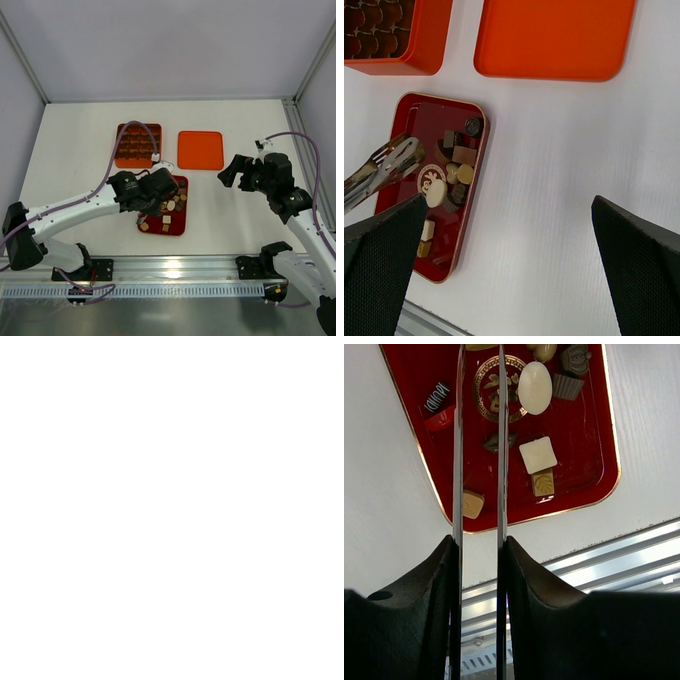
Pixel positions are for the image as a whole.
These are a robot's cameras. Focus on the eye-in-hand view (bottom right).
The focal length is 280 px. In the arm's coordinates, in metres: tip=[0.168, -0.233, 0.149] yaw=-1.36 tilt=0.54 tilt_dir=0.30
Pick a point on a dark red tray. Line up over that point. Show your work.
Dark red tray: pixel (411, 374)
Where the gripper would land: (487, 484)
Error right in the picture ≈ -0.067 m
Error up in the picture ≈ 0.097 m
Picture right, in the arm's axes = (cos(yaw), sin(yaw)) = (cos(-1.36), sin(-1.36)) = (0.209, -0.978)
Picture up, in the arm's axes = (-sin(yaw), cos(yaw)) = (0.978, 0.209)
Move = error right × picture right + error up × picture up = -0.067 × (0.209, -0.978) + 0.097 × (0.978, 0.209) = (0.081, 0.086) m
Target = tip + move = (0.168, -0.233) + (0.081, 0.086) = (0.249, -0.147) m
Distance to move = √(0.081² + 0.086²) = 0.118 m
Lined up before moving (within 0.02 m)? 0.118 ≥ 0.02, so no
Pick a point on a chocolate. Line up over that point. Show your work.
Chocolate: pixel (533, 386)
Where the gripper would land: (487, 484)
Error right in the picture ≈ 0.037 m
Error up in the picture ≈ 0.086 m
Picture right, in the arm's axes = (cos(yaw), sin(yaw)) = (cos(-1.36), sin(-1.36)) = (0.209, -0.978)
Picture up, in the arm's axes = (-sin(yaw), cos(yaw)) = (0.978, 0.209)
Move = error right × picture right + error up × picture up = 0.037 × (0.209, -0.978) + 0.086 × (0.978, 0.209) = (0.092, -0.018) m
Target = tip + move = (0.168, -0.233) + (0.092, -0.018) = (0.260, -0.251) m
Distance to move = √(0.092² + (-0.018)²) = 0.094 m
Lined up before moving (within 0.02 m)? 0.094 ≥ 0.02, so no
